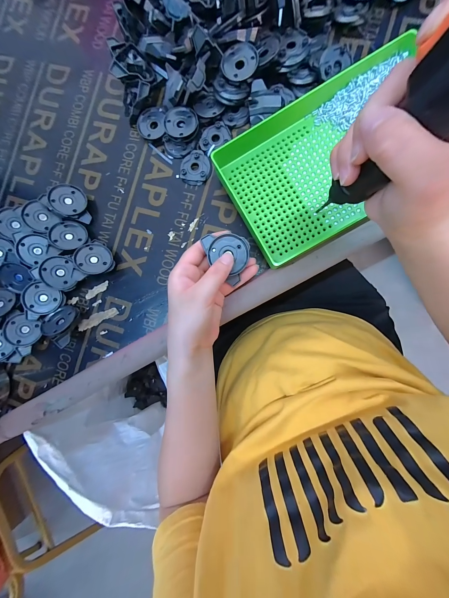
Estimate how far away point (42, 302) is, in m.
0.280
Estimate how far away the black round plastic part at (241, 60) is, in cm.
26.2
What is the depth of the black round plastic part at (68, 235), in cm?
28.7
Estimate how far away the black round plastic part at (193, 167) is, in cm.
28.5
